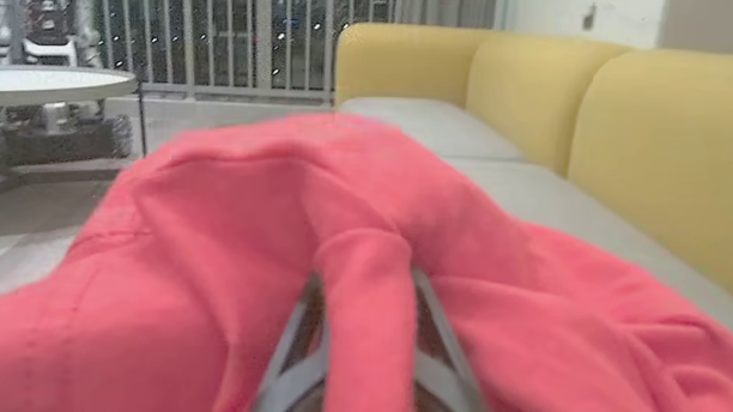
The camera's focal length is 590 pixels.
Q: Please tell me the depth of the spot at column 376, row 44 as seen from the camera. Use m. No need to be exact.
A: 2.43 meters.
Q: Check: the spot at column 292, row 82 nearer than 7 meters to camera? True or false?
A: True.
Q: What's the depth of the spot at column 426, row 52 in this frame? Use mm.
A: 2396 millimeters.
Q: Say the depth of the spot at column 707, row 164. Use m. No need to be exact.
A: 0.99 meters.
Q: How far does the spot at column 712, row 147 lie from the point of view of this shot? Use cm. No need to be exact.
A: 98 centimeters.
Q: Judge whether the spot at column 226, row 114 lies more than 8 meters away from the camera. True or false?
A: False.
